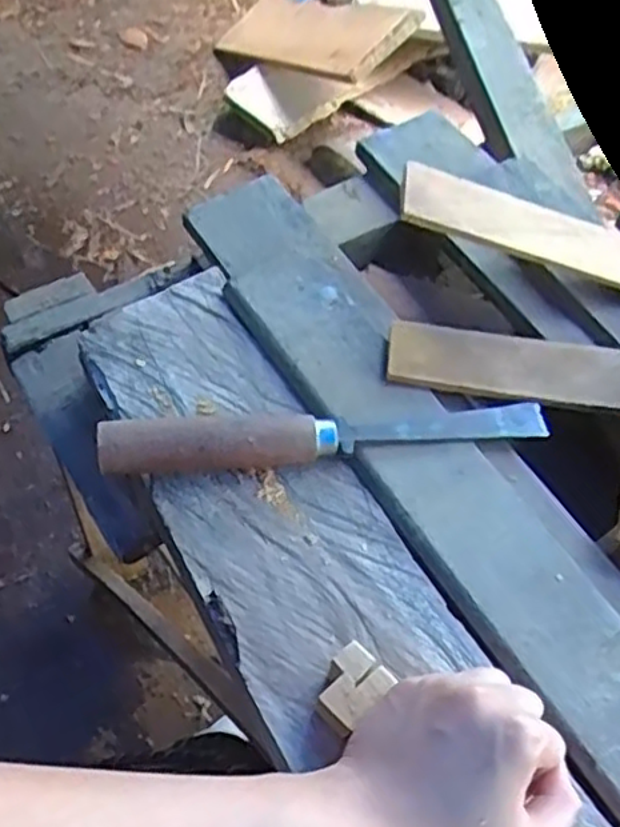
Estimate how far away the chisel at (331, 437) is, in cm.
45.6
